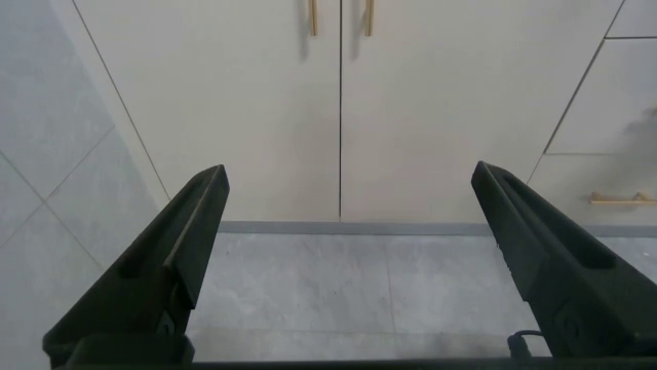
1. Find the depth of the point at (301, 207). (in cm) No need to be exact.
78 cm
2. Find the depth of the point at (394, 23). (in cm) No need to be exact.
50 cm
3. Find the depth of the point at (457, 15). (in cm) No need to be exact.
49 cm
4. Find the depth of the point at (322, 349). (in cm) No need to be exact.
70 cm
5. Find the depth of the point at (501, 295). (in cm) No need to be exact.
78 cm
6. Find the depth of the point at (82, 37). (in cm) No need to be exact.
53 cm
